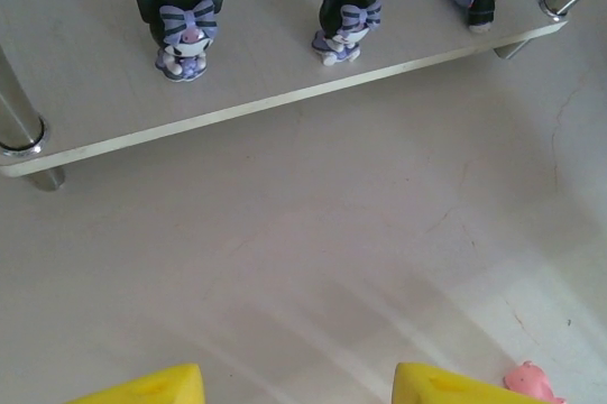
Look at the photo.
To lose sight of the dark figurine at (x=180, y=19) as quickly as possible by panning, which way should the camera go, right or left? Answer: right
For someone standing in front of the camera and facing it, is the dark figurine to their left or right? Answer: right
